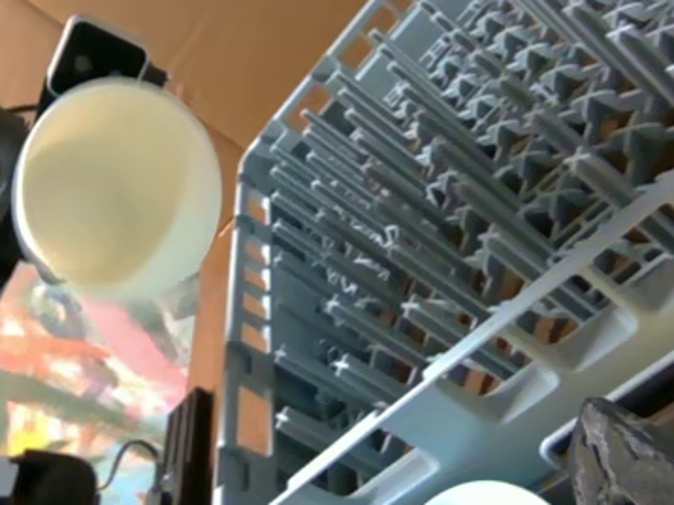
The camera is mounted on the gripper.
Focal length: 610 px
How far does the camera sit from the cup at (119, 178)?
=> 25.2 cm
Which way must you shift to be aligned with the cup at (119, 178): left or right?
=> Left
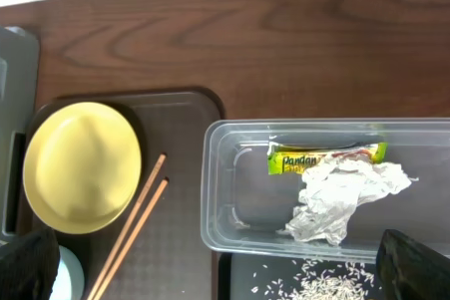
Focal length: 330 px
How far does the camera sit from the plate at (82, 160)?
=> 47.9 cm
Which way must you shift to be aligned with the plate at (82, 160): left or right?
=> Left
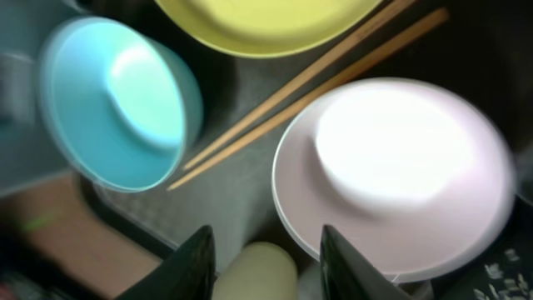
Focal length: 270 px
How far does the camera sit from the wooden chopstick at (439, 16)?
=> 15.6 cm
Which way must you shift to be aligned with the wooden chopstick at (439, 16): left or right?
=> Right
